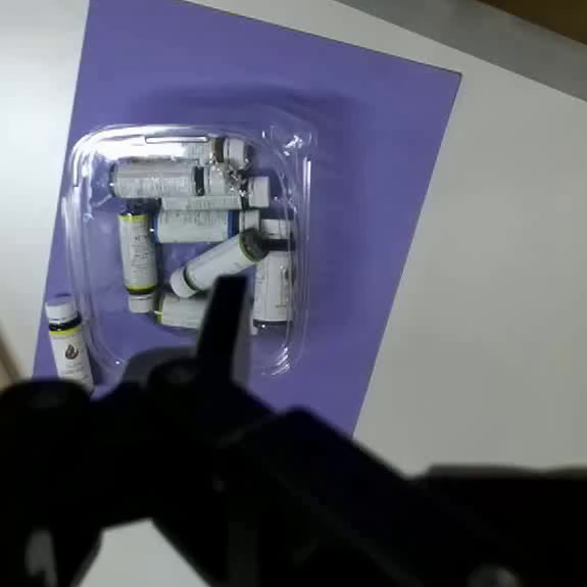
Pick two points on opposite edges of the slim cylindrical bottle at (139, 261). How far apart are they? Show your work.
Real size: about 8.0 cm
Edge pixels: (133, 207), (145, 312)
Apparent size = sqrt((145 - 133)^2 + (312 - 207)^2) = 106 px
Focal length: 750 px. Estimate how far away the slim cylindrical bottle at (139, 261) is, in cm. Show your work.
Distance = focal length * real size / apparent size = 750 * 8.0 / 106 = 56.6 cm
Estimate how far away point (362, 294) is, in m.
0.564
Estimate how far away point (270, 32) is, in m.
0.511
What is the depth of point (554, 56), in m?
0.529
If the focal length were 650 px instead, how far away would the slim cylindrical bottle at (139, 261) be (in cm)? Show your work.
Distance = focal length * real size / apparent size = 650 * 8.0 / 106 = 49.1 cm
